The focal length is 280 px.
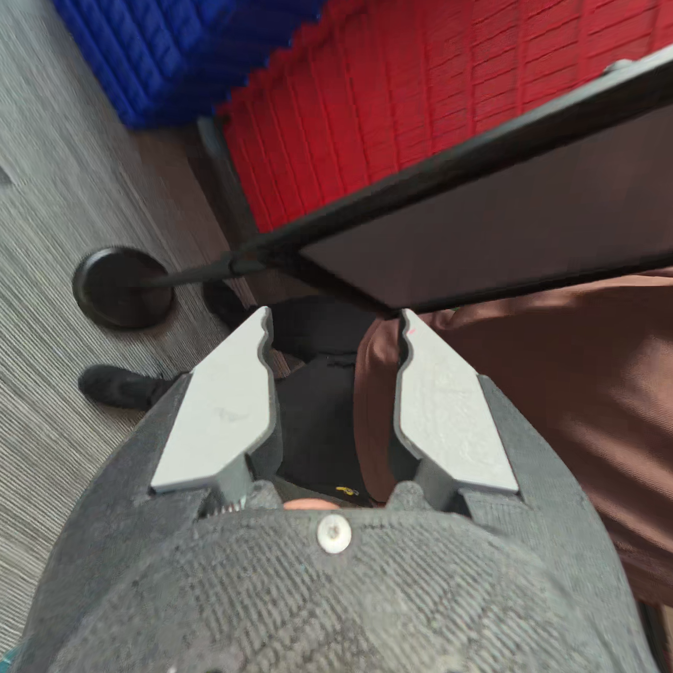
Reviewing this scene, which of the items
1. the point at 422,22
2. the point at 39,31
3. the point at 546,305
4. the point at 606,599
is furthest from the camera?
the point at 39,31

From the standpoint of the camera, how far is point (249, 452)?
0.067 meters

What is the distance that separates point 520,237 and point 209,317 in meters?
1.041

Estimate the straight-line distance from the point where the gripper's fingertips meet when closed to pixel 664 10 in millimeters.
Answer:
766

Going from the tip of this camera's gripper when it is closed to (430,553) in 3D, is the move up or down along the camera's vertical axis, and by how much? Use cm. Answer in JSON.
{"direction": "down", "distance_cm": 5.1}

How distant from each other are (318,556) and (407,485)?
23 mm

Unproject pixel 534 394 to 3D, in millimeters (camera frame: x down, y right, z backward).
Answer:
(55, 188, -268)

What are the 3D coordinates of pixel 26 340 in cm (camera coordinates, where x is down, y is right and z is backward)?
(1.0, -76.1, -69.2)

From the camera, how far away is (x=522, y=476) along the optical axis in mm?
63

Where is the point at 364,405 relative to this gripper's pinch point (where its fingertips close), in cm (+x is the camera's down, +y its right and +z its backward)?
(10.8, 3.8, -23.0)

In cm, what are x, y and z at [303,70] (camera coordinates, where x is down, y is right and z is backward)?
(-73.8, -9.1, -78.5)

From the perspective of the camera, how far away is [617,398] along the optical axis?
19.3 cm

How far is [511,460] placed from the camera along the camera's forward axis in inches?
2.59

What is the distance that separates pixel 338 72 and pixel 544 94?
0.492m

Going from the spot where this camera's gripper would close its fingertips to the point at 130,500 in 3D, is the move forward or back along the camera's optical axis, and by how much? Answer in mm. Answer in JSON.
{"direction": "back", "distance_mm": 94}

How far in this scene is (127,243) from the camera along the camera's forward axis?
84.4 centimetres

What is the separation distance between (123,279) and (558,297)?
3.275 feet

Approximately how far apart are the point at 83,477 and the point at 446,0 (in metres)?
1.425

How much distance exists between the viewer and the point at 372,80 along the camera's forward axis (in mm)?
704

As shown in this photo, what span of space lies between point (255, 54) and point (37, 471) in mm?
1164

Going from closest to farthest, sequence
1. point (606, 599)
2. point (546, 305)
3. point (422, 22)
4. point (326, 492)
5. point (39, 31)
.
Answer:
point (606, 599)
point (546, 305)
point (326, 492)
point (422, 22)
point (39, 31)

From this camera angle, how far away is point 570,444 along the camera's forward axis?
0.227m

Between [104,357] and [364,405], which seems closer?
[364,405]

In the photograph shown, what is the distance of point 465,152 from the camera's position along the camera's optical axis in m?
0.130

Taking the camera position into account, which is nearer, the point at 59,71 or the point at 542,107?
the point at 542,107

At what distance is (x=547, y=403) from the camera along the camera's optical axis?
0.252m
